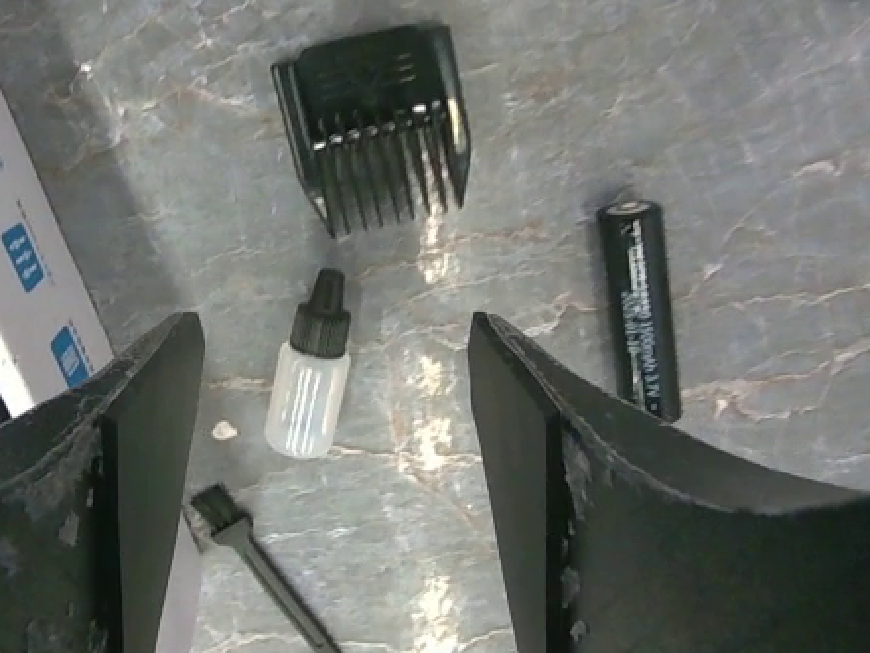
If you cut the picture in two and binned the half without the battery located at x=632, y=225, which half, right or left, did you bin?
left
If I stand where the camera is, which way do I move my hand to go from the white black-capped bottle located at x=312, y=369 to the battery located at x=632, y=225, left or right?
right
